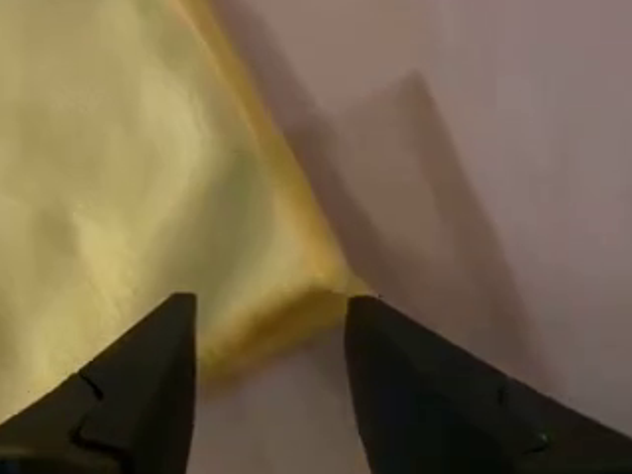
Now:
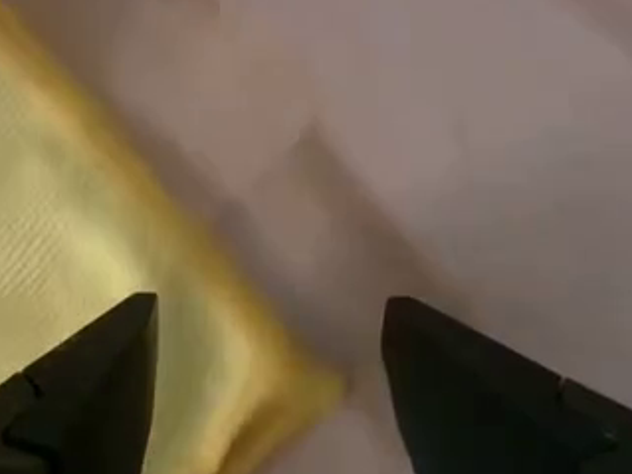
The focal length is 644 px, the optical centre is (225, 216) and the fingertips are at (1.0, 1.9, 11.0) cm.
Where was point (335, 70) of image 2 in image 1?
[456, 32]
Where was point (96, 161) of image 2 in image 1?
[188, 26]
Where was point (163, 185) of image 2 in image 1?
[252, 81]
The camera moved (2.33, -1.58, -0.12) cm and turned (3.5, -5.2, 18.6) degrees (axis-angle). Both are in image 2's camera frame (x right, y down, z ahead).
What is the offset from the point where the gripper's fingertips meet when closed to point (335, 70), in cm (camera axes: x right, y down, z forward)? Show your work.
Match in image 1: (456, 32)
Lens distortion: small
Without the rotation = (456, 32) rotated by (-3.5, 5.2, -18.6) degrees = (452, -6)
Shift in x = 452 - 335 = 117 px
Pixels from centre = 452 - 225 = 227 px
Depth = (focal length × move right - pixels from centre × move ahead) / shift = (644 × 2.33 - 227 × (-0.12)) / 117 = (1500.52 - (-27.24)) / 117 = 1527.76 / 117 = 13.1 cm
Right of the camera = (x - centre x) × depth / focal length = (335 - 225) × 13.1 / 644 = 2.2 cm
Down from the camera = (y - centre y) × depth / focal length = (70 - 216) × 13.1 / 644 = -3.0 cm
Offset = (right, down, depth) - fingertips = (2.2, -3.0, 13.1) - (1.0, 1.9, 11.0) = (1.2, -4.9, 2.1) cm
Between the fingers? no
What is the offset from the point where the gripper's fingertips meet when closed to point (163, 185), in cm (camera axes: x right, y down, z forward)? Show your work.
Match in image 1: (252, 81)
Lens distortion: small
Without the rotation = (252, 81) rotated by (-3.5, 5.2, -18.6) degrees = (271, 109)
Shift in x = 271 - 163 = 108 px
Pixels from centre = 271 - 225 = 46 px
Depth = (focal length × move right - pixels from centre × move ahead) / shift = (644 × 2.33 - 46 × (-0.12)) / 108 = (1500.52 - (-5.52)) / 108 = 1506.04 / 108 = 13.9 cm
Right of the camera = (x - centre x) × depth / focal length = (163 - 225) × 13.9 / 644 = -1.3 cm
Down from the camera = (y - centre y) × depth / focal length = (185 - 216) × 13.9 / 644 = -0.7 cm
Offset = (right, down, depth) - fingertips = (-1.3, -0.7, 13.9) - (1.0, 1.9, 11.0) = (-2.3, -2.6, 2.9) cm
Between the fingers? no
